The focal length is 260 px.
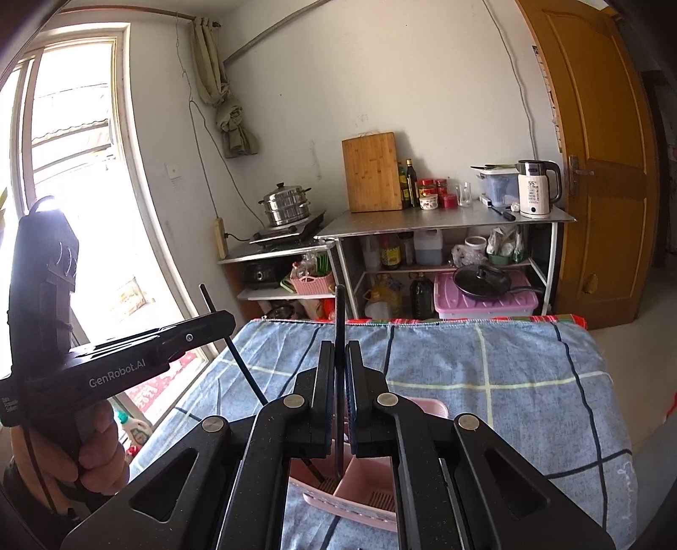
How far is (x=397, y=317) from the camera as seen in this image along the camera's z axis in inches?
62.38

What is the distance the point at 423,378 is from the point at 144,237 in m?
1.390

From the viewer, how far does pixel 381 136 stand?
1.240 metres

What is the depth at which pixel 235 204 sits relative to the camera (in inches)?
59.70

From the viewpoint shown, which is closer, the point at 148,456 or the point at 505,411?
the point at 505,411

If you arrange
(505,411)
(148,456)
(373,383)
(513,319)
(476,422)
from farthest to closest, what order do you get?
(513,319)
(148,456)
(505,411)
(373,383)
(476,422)

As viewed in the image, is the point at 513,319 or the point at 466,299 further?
the point at 466,299

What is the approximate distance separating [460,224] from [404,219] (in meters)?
0.289

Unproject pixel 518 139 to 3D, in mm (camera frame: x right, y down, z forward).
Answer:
(991, -789, 1000)

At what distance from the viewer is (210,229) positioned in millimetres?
1348

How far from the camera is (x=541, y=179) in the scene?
0.730m

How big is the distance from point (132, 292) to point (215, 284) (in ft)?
9.419

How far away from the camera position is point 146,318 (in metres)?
2.691

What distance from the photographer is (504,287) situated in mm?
1036

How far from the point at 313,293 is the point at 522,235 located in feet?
3.897

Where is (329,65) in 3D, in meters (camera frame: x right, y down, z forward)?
(-0.041, -1.287, 1.130)

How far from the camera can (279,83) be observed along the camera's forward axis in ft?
4.129
